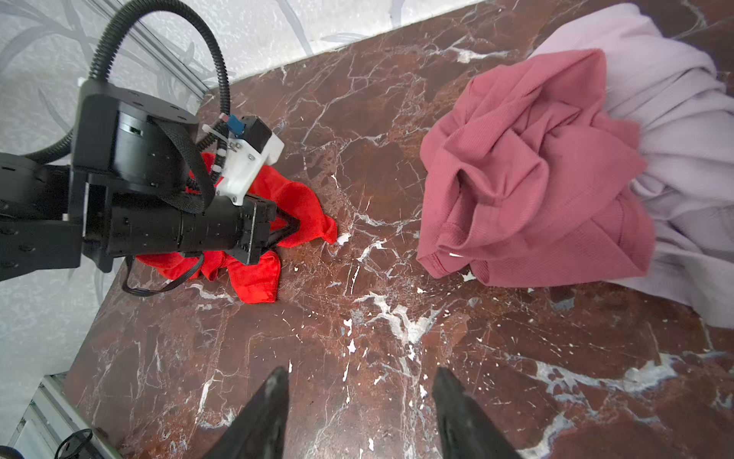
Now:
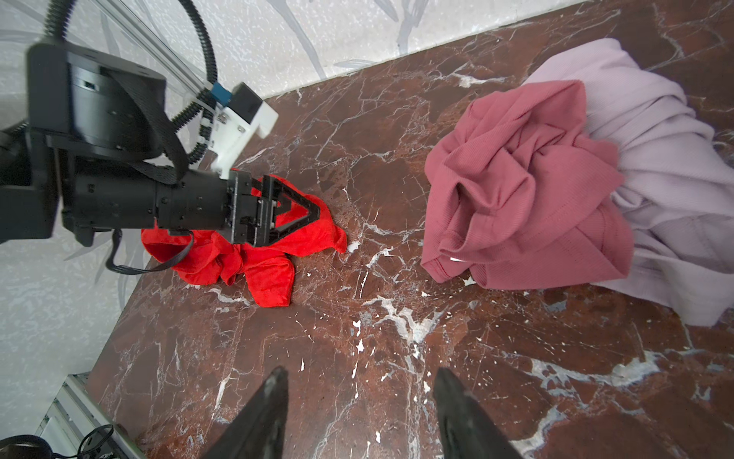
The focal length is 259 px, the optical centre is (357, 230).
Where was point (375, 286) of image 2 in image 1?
[367, 281]
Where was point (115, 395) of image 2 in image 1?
[94, 397]
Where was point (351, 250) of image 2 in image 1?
[341, 243]
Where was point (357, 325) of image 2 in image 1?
[348, 324]
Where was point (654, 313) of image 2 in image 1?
[670, 312]
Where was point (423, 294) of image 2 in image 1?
[419, 290]
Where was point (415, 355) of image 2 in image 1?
[411, 356]
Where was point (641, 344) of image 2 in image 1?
[656, 346]
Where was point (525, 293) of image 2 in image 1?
[530, 289]
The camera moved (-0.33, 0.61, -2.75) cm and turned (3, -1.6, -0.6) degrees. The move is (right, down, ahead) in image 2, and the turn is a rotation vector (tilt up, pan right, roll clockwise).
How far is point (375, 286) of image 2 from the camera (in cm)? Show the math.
In image 1: (367, 281)
Lens distortion: small
With the camera's turn undone = (367, 281) rotated by (-3, 1.6, 0.6) degrees = (374, 295)
Shift in y = 295 - 286 = 9 px, too small to triangulate
Depth by eye ≈ 32.7 cm
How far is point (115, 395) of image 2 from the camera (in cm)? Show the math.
In image 1: (94, 397)
Lens distortion: small, but non-square pixels can throw off triangulation
Depth by eye ≈ 47.0 cm
